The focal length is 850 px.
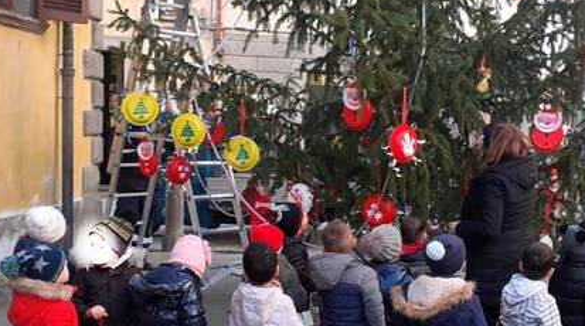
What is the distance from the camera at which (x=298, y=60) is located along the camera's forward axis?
843 centimetres

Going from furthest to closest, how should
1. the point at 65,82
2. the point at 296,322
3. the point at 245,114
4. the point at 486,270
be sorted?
the point at 65,82 → the point at 245,114 → the point at 486,270 → the point at 296,322

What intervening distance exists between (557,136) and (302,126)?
1.89m

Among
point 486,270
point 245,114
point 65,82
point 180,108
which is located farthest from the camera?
point 65,82

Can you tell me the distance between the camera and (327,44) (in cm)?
656

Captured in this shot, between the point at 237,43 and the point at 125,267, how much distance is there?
12682 mm

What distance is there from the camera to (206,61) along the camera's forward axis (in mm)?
6698

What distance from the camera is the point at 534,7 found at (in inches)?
247

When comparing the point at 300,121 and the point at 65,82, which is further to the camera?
the point at 65,82

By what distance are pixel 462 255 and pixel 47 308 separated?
6.86ft

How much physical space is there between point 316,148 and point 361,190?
530mm

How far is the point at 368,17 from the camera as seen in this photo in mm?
5254

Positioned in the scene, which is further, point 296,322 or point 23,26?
point 23,26

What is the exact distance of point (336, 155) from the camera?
245 inches

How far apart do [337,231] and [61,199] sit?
5.49 m

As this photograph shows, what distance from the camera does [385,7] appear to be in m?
5.41

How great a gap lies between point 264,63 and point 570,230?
10.1 metres

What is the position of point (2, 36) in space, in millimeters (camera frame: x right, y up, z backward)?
(-2713, 1182, -8159)

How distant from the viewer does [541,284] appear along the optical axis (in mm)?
4571

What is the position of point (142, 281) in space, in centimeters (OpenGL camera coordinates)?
(-78, -61, -441)

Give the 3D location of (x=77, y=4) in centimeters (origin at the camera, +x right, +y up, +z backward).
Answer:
(-221, 162, -893)

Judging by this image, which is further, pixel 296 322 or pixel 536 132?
pixel 536 132

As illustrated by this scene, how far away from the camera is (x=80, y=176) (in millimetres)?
9861
